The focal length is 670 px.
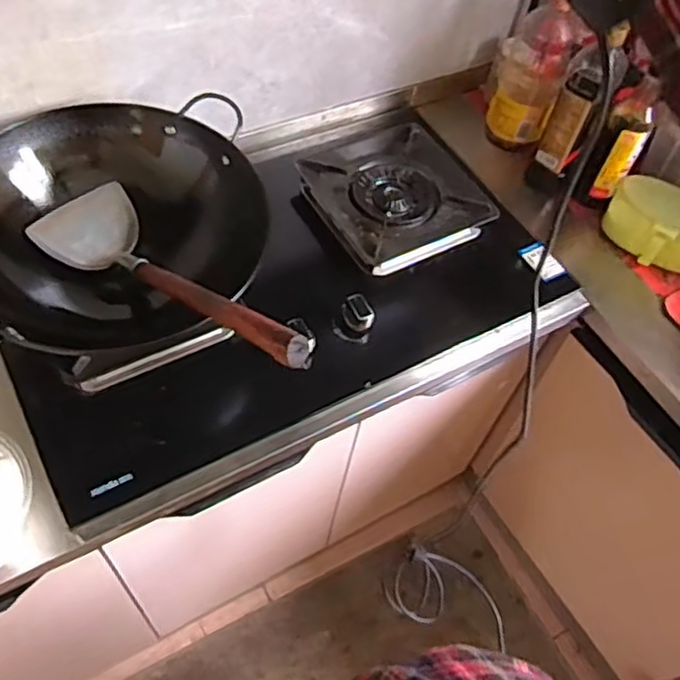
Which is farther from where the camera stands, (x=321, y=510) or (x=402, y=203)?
(x=321, y=510)

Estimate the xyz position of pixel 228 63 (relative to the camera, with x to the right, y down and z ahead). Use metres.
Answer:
(-0.149, -0.368, 0.897)

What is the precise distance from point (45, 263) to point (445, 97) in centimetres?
69.3

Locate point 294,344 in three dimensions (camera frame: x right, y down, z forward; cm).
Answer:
(-4.0, 0.4, 59.1)

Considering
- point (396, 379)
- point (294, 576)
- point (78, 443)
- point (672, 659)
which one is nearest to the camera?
point (78, 443)

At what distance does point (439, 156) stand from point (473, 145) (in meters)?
0.152

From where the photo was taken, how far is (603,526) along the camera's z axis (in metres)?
1.172

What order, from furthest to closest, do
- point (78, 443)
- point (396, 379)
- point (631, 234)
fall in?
point (631, 234), point (396, 379), point (78, 443)

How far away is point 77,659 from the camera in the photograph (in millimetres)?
1277

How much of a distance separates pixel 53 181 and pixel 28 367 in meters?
0.218

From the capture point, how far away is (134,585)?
50.19 inches

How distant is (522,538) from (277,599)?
1.648ft

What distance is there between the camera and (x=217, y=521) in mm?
1347

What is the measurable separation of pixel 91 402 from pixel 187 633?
0.676 m

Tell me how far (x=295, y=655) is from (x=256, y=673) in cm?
8.0

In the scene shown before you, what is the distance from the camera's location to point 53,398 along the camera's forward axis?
2.575 ft

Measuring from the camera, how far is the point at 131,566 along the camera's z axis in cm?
128.1

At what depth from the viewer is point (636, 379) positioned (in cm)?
90.5

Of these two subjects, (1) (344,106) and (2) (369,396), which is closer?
(2) (369,396)

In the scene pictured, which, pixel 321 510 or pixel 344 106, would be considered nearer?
pixel 344 106

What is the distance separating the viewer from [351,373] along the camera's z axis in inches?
55.85

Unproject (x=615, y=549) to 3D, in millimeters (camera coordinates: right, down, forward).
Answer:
(477, 362, 1165)

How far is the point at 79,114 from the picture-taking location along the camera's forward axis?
829mm
